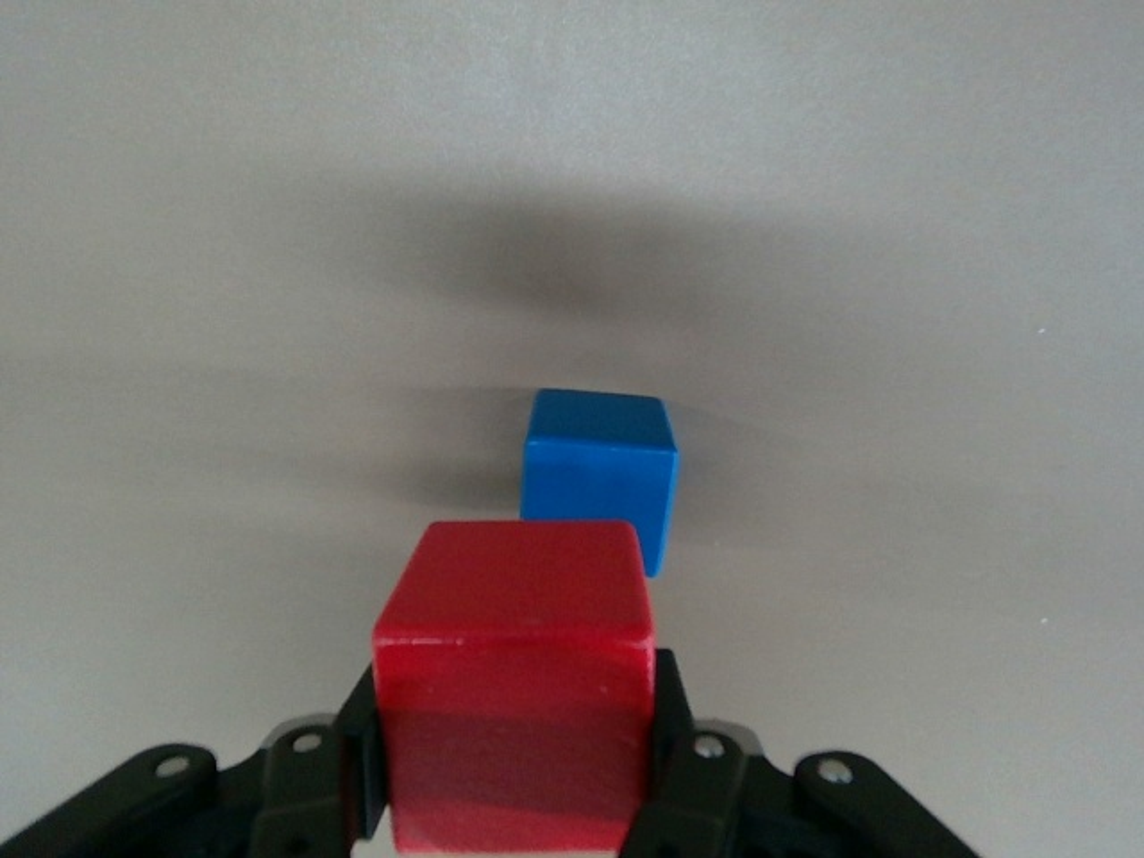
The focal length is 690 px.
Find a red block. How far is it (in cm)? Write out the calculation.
Pixel: (513, 639)
Edges: (376, 687), (651, 687)
Size in the image = 651 − 376 = 275 px
Real size ≈ 5.1 cm
Distance from the camera = focal length × real size / size in the image = 690 × 5.1 / 275 = 12.8 cm
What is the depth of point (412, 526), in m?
0.287
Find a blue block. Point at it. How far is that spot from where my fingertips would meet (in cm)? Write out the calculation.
Where the fingertips would meet: at (530, 683), depth ≈ 16.4 cm
Blue block: at (601, 456), depth ≈ 22.5 cm
Forward = object depth − fingertip depth = 22.5 − 16.4 = 6.1 cm
Right of the fingertips ≈ 1.9 cm
Down from the fingertips ≈ -5.2 cm
Total distance = √(forward² + right² + down²) = √(6.1² + 1.9² + (-5.2)²) = 8.2 cm
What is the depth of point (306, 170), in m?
0.236
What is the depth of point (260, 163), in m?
0.236
